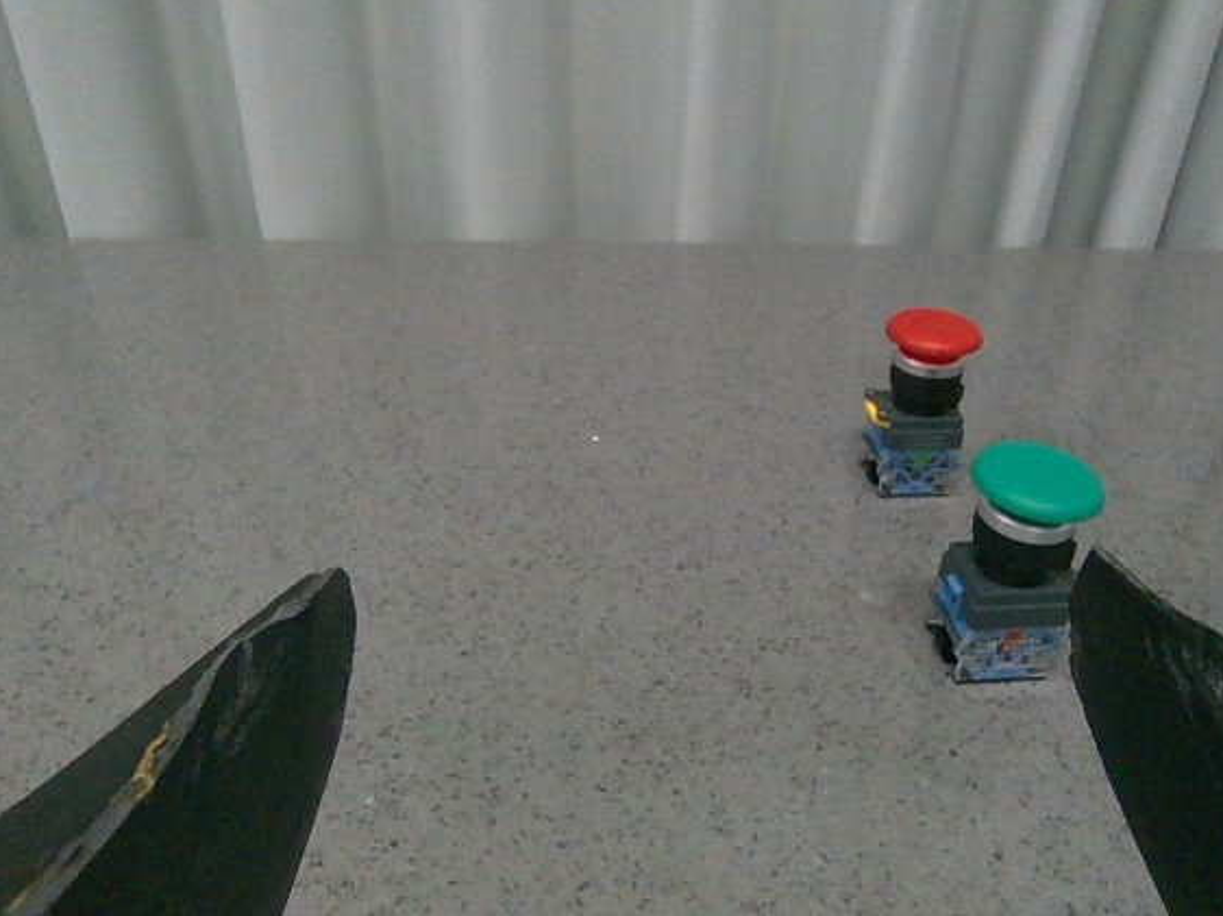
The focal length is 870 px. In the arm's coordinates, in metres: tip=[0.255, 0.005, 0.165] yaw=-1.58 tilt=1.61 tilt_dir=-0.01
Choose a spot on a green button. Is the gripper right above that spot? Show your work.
Green button: pixel (1036, 481)
Where the gripper would land: below the image
Gap right in the image ≈ 0.117 m
Gap up in the image ≈ 0.138 m
Image right, in the arm's axes = (cos(yaw), sin(yaw)) = (cos(-1.58), sin(-1.58)) = (-0.009, -1.000)
Image up, in the arm's axes = (-sin(yaw), cos(yaw)) = (1.000, -0.009)
Move = gap right * image right + gap up * image up = 0.117 * (-0.009, -1.000) + 0.138 * (1.000, -0.009) = (0.137, -0.118) m
New position = tip + move = (0.255, 0.005) + (0.137, -0.118) = (0.392, -0.113) m
Distance to move = sqrt(0.137^2 + (-0.118)^2) = 0.181 m
Lined up (within 0.02 m)? 0.181 >= 0.02, so no
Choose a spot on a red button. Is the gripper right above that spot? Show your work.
Red button: pixel (934, 338)
Where the gripper would land: below the image
Gap right in the image ≈ 0.118 m
Gap up in the image ≈ 0.238 m
Image right, in the arm's axes = (cos(yaw), sin(yaw)) = (cos(-1.58), sin(-1.58)) = (-0.009, -1.000)
Image up, in the arm's axes = (-sin(yaw), cos(yaw)) = (1.000, -0.009)
Move = gap right * image right + gap up * image up = 0.118 * (-0.009, -1.000) + 0.238 * (1.000, -0.009) = (0.237, -0.120) m
New position = tip + move = (0.255, 0.005) + (0.237, -0.120) = (0.492, -0.115) m
Distance to move = sqrt(0.237^2 + (-0.120)^2) = 0.266 m
Lined up (within 0.02 m)? 0.266 >= 0.02, so no
